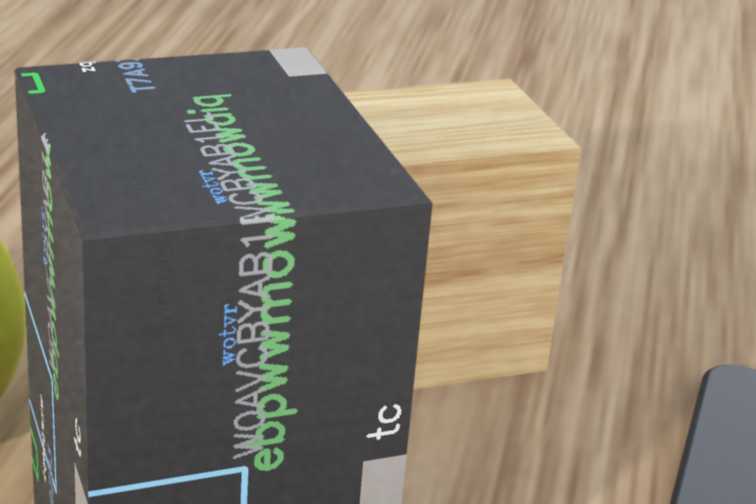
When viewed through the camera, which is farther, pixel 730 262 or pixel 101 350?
pixel 730 262

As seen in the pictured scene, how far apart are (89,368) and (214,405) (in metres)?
0.03

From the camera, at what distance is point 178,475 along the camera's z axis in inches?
11.95

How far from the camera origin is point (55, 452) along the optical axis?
0.34 m

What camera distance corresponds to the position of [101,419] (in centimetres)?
29.1

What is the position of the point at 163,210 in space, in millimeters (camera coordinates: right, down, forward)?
(-39, -8, 280)

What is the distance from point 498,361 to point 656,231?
122 mm

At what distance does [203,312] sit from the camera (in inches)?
11.29

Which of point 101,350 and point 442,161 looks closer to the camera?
point 101,350

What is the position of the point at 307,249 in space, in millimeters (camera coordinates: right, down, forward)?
(-13, -1, 288)

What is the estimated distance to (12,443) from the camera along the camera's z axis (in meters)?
0.43

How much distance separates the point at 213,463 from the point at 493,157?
0.16 m

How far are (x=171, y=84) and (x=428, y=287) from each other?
0.14 meters

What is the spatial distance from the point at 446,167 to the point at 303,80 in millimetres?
100

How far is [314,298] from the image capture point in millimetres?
294

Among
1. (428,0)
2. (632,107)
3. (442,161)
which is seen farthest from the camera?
(428,0)

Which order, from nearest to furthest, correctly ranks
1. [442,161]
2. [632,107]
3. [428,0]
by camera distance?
[442,161]
[632,107]
[428,0]

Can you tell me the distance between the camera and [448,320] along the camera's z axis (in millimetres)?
456

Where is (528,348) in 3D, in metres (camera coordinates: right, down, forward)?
(0.046, 0.030, 0.472)

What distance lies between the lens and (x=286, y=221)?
0.929 feet

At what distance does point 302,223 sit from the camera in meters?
0.28

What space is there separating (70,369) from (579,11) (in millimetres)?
504
